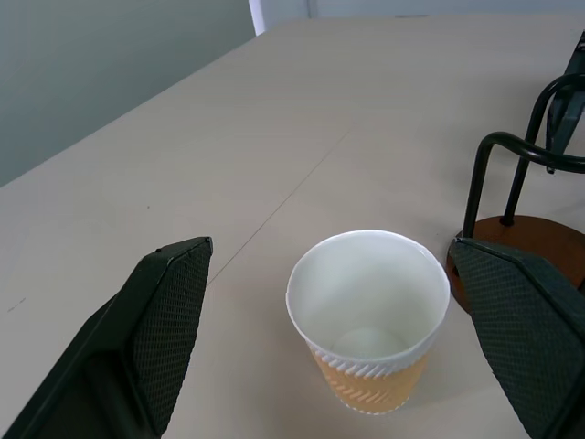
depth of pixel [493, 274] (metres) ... 0.083
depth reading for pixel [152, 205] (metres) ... 0.395
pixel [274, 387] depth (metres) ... 0.221
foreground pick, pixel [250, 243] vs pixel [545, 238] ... pixel [545, 238]
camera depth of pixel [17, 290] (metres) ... 0.338
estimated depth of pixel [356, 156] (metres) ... 0.382
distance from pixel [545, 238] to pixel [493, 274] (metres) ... 0.212
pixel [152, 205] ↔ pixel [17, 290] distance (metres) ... 0.147
